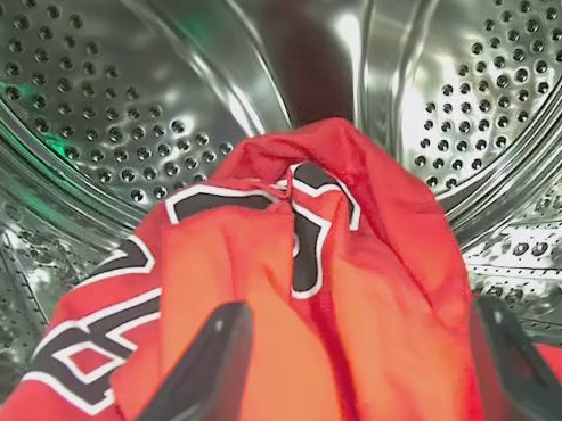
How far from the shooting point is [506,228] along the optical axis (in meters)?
0.41

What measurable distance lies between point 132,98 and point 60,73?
46mm

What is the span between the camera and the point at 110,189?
43.2cm

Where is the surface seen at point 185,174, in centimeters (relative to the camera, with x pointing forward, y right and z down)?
(42.6, -6.8, -2.5)

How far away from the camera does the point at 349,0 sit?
1.196ft

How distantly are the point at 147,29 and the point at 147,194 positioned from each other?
0.382 ft

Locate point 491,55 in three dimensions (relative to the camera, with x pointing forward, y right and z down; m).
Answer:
(0.389, 0.151, -0.112)

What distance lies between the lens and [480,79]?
397mm

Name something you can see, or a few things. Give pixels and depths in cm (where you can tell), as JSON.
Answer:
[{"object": "red clothes", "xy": [355, 242]}, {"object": "steel drum", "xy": [82, 49], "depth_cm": 39.0}]

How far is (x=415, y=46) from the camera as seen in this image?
385 mm

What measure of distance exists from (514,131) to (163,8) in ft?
0.87

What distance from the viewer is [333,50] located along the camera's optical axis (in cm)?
37.8

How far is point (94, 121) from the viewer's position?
0.41 m

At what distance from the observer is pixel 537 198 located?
40.2 cm

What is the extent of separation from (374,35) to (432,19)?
4.3 centimetres
